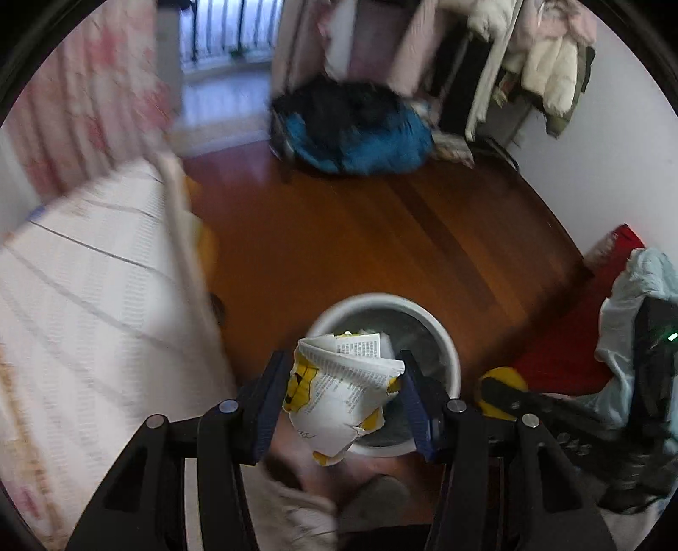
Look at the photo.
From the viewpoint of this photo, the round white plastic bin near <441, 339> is 16.2 inches away.
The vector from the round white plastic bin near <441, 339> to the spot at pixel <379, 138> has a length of 29.5 inches.
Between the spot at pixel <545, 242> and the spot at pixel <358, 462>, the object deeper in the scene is the spot at pixel <545, 242>.
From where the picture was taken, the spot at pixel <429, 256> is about 33.9 inches away.
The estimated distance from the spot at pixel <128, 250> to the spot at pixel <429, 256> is 33.3 inches.
